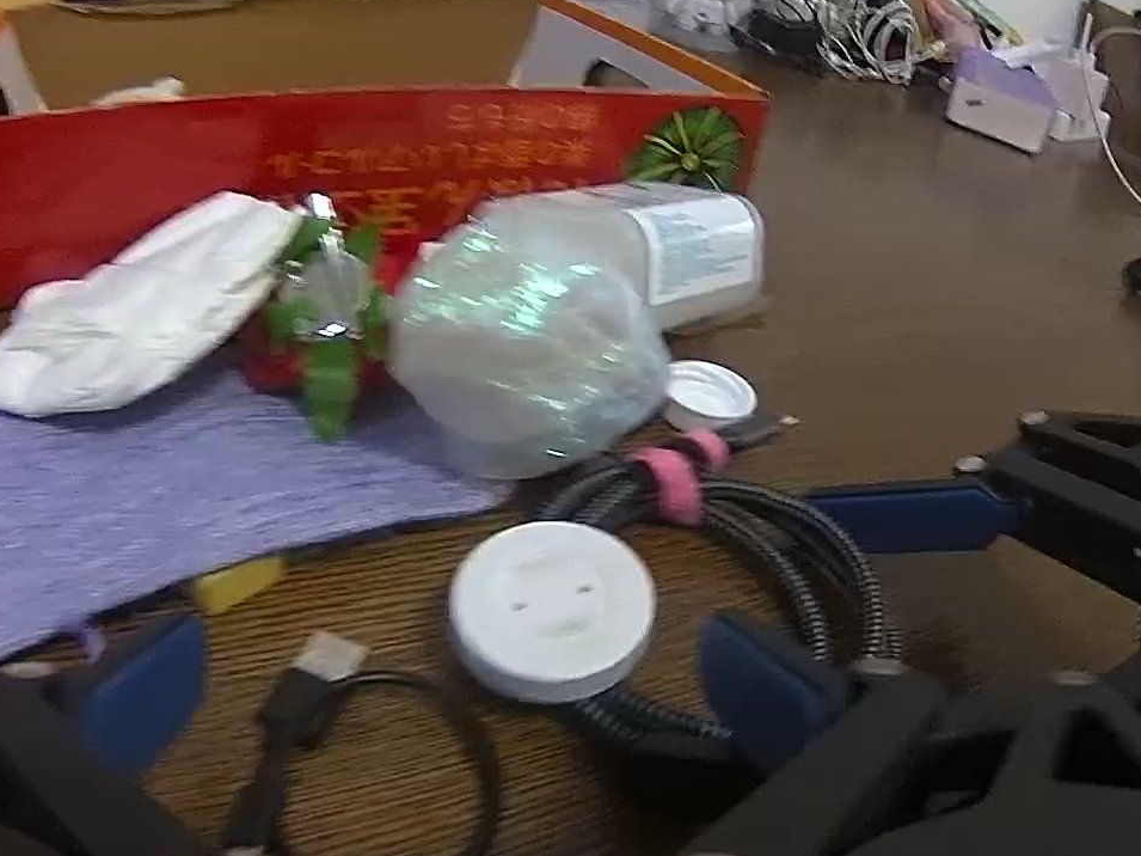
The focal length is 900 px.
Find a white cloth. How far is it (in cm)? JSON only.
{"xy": [92, 343], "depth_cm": 22.4}
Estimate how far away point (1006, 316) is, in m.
0.365
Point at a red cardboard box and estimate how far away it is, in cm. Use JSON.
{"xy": [398, 107], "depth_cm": 28.9}
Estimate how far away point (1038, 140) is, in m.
0.661
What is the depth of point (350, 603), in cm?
19.6
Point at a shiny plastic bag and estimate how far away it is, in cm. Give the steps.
Position in the image: (531, 349)
Edge pixels: (427, 411), (620, 275)
Size in pixels = √((620 − 427)² + (411 − 275)²) = 236 px
Physical size ≈ 5.8 cm
Distance = focal length × physical size ÷ size in pixels = 900 × 5.8 ÷ 236 = 22.1 cm
